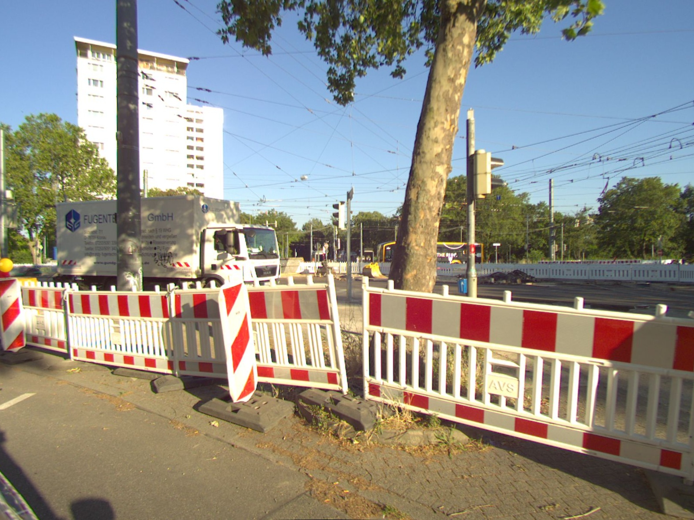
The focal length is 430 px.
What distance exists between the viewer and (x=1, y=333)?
6.11 meters

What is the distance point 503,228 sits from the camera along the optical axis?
246 feet

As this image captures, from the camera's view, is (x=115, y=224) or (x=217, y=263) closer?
(x=217, y=263)

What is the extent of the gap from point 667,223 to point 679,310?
5987 centimetres

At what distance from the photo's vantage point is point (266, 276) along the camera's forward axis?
13.8 meters

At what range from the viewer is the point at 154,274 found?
13.6 metres

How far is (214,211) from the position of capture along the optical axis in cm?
1417

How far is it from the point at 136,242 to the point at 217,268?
2.37m

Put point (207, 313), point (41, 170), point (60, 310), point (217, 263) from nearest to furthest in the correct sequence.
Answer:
point (60, 310) → point (207, 313) → point (217, 263) → point (41, 170)

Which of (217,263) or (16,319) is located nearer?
(16,319)

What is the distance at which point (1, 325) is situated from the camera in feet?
20.1

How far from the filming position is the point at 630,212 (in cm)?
6370

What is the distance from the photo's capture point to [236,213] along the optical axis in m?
15.3

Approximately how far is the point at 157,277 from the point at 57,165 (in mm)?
46566

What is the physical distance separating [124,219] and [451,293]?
13.3 metres

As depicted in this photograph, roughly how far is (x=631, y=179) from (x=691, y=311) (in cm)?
6724

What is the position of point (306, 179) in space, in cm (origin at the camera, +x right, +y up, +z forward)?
(-399, 753, 4144)

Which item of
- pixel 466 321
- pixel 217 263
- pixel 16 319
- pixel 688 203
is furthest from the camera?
pixel 688 203

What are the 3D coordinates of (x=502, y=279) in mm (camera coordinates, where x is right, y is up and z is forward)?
(9122, -1098, 25828)

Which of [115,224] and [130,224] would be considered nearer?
[130,224]

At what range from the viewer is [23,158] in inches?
1987

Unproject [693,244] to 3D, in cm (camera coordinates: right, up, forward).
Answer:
(6171, 270, 7961)

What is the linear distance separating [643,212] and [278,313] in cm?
6774
